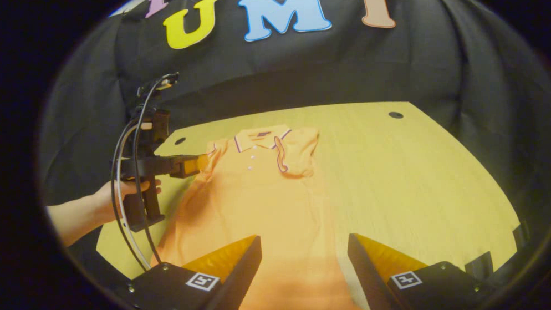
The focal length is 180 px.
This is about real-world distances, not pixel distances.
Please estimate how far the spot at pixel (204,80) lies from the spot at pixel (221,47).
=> The distance is about 17.2 cm.
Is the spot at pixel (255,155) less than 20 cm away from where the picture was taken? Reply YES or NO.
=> NO
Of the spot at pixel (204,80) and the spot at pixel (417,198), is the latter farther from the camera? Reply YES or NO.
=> NO
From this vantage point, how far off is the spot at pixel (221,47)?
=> It's about 58.3 cm away.
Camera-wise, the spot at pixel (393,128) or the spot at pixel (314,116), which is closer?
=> The spot at pixel (393,128), by the look of it.
